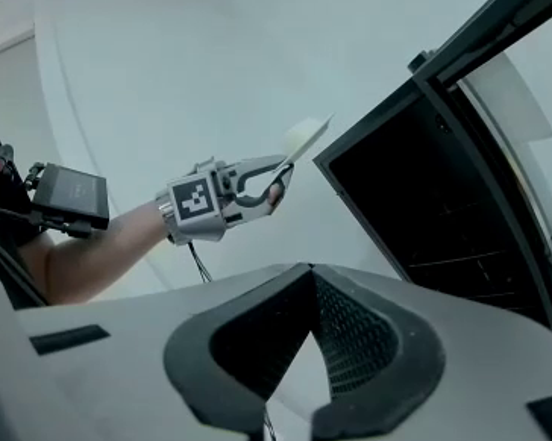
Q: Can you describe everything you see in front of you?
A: Dark, textured gripper jaws fill the lower middle of the view, set against a pale grey body. Beyond them, an arm with a device strapped to it reaches in from the left, and its grey gripper holds a thin, pale item. On the right is a dark, framed panel or opening, and the background is a plain pale wall or ceiling.
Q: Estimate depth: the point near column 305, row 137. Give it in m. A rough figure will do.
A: 0.34 m
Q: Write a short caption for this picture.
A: A person's arm holds up a pale object with a hand-held gripper, seen from over another gripper's dark jaws.
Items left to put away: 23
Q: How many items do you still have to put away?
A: 23 items
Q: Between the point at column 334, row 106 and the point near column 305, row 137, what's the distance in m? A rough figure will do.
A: 0.71 m
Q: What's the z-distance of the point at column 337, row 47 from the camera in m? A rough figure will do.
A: 0.72 m
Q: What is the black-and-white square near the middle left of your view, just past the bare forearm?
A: It is a printed square marker, like a fiducial tag, fixed to a grey gripper device.
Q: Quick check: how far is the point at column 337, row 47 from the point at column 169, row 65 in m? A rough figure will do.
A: 0.72 m
